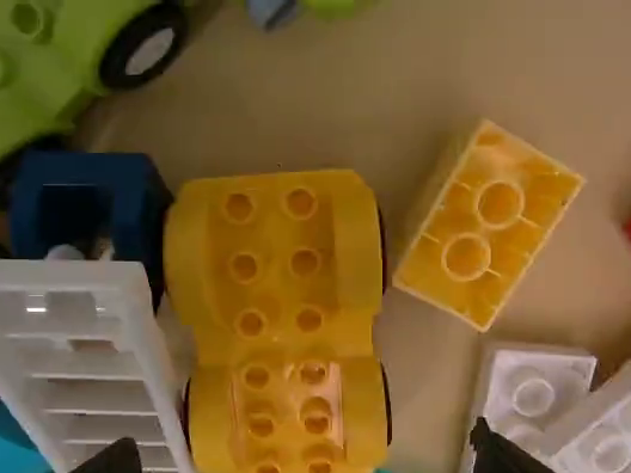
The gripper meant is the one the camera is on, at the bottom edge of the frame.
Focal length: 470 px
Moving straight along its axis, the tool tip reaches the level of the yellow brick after 5.0 cm.
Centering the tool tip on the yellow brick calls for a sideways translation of 4.8 cm to the right.
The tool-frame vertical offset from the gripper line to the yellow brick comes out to 3.3 cm up.
